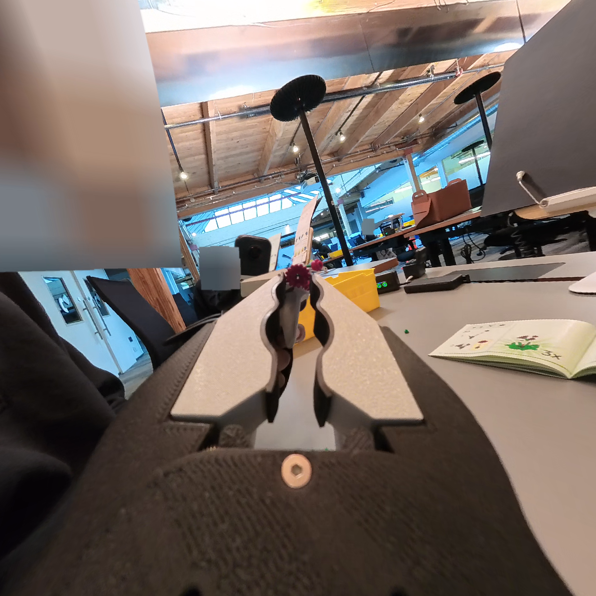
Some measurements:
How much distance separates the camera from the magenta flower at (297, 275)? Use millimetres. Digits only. 143
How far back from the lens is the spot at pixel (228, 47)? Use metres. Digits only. 2.069
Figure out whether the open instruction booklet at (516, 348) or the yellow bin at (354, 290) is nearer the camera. open instruction booklet
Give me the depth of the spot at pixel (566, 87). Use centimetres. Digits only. 35.9
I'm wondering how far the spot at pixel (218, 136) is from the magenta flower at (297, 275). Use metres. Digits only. 5.340
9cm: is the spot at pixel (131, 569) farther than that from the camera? No.
